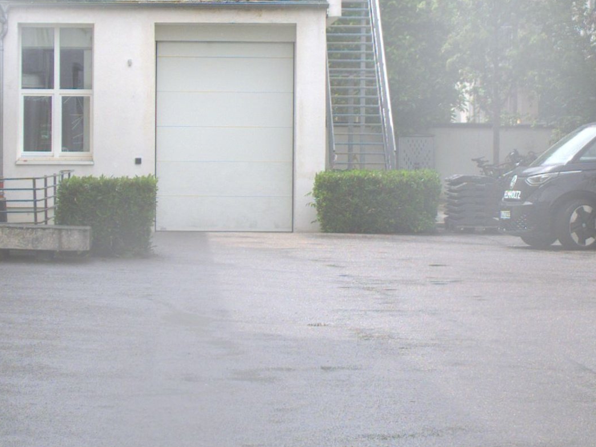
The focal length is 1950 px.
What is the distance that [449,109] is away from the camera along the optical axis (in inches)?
1757

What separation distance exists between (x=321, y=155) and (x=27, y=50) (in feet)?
17.7

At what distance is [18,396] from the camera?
1072cm

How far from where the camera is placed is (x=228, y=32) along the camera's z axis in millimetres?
34271

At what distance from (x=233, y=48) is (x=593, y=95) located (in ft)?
36.5

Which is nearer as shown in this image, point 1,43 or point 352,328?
point 352,328

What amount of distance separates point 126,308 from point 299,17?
60.6 feet

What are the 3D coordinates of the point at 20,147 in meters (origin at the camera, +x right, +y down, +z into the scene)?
(-4.80, -1.31, 33.57)

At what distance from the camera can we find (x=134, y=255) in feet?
74.2

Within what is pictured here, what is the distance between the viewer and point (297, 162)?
1359 inches

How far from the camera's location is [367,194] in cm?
3190

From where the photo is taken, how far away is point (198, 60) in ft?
113

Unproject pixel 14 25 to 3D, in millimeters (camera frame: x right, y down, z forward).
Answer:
(-4886, -3391, 33493)

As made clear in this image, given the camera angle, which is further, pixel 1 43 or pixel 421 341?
pixel 1 43

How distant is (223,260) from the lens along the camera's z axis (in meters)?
22.0

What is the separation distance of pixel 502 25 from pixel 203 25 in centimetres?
761

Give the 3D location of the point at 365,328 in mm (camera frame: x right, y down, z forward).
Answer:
(520, 798, 15058)

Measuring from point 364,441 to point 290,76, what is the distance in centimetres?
2546

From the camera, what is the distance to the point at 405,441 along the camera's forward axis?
30.4 feet

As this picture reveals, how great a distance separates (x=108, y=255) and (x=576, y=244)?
294 inches
